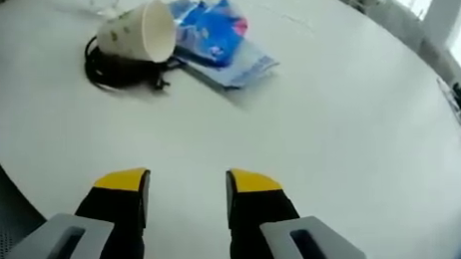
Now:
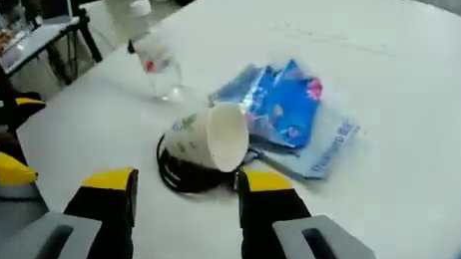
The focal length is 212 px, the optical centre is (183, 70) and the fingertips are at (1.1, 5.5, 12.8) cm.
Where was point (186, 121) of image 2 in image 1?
[122, 15]
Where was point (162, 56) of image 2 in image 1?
out of view
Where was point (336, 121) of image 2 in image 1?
[258, 53]
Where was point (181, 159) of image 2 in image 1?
[109, 55]
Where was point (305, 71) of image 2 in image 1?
[235, 10]
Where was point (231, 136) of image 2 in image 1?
[162, 32]
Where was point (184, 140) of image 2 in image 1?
[117, 27]
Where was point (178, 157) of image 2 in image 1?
[106, 53]
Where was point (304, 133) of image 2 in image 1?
[227, 54]
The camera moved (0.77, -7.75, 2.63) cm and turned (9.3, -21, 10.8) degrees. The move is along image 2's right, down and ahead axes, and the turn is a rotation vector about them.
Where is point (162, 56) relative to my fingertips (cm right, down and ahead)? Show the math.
In image 1: out of view, so can't triangulate
Depth by eye ~ 33.0 cm
Right of the camera = (x - centre x) * depth / focal length = (162 - 183) * 33.0 / 212 = -3.3 cm
Down from the camera = (y - centre y) * depth / focal length = (56 - 70) * 33.0 / 212 = -2.2 cm
Offset = (right, down, depth) - fingertips = (-3.3, -2.2, 33.0) - (1.1, 5.5, 12.8) = (-4.4, -7.7, 20.2) cm
Would closing now pinch that exact spot? no
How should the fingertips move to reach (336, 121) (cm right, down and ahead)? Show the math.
In image 1: (258, 53)
Lens distortion: too large to triangulate
Depth by eye ~ 22.0 cm
Right of the camera ~ 20.3 cm
Down from the camera ~ 6.7 cm
Offset = (right, down, depth) - fingertips = (20.3, 6.7, 22.0) - (1.1, 5.5, 12.8) = (19.2, 1.2, 9.2) cm
Would closing now pinch that exact spot? no
